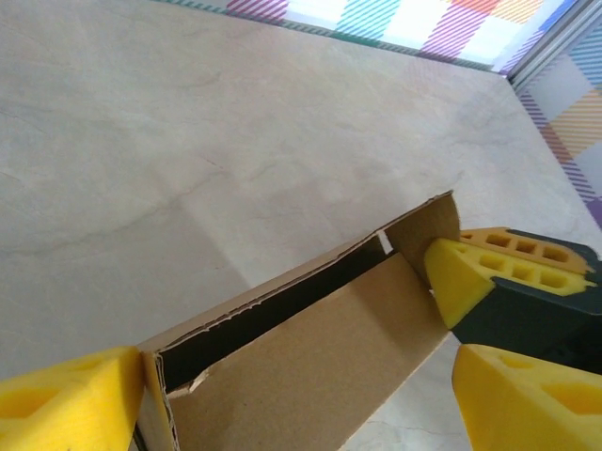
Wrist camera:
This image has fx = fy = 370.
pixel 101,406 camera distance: 0.075 m
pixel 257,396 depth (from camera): 0.129 m
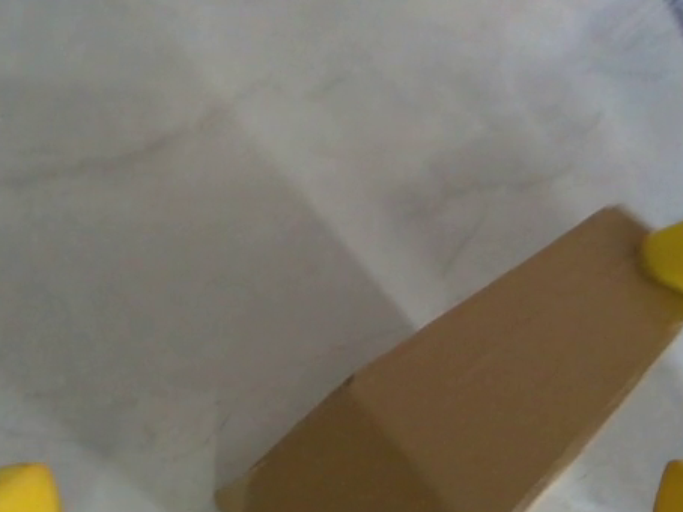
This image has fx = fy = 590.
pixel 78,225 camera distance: 0.292 m
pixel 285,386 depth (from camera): 0.303 m
